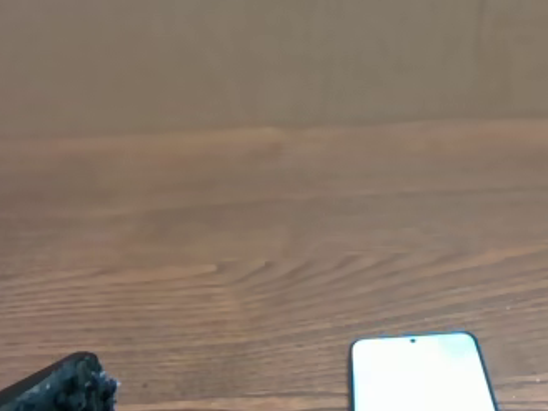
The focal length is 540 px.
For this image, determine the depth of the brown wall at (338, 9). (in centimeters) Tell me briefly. The brown wall at (338, 9) sits about 56.4 cm away.
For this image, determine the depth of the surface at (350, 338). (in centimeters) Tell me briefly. The surface at (350, 338) sits about 33.6 cm away.
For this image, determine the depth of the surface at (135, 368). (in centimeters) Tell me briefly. The surface at (135, 368) sits about 34.2 cm away.
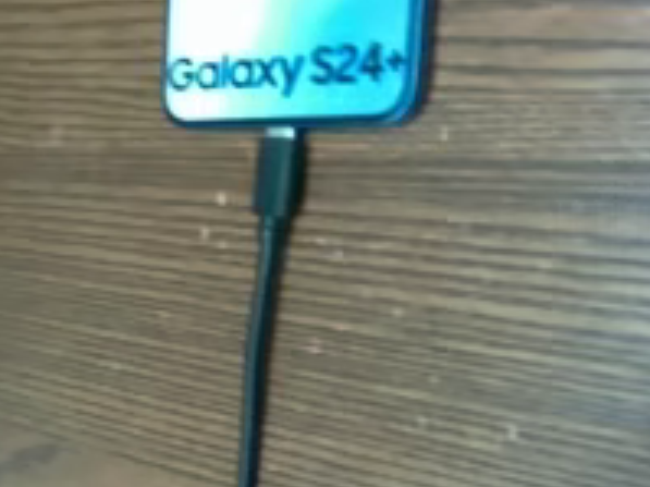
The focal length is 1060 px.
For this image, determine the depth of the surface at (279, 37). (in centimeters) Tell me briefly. The surface at (279, 37) sits about 27.6 cm away.
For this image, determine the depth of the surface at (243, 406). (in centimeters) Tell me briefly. The surface at (243, 406) sits about 28.6 cm away.
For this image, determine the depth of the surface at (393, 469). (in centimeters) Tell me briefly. The surface at (393, 469) sits about 26.3 cm away.
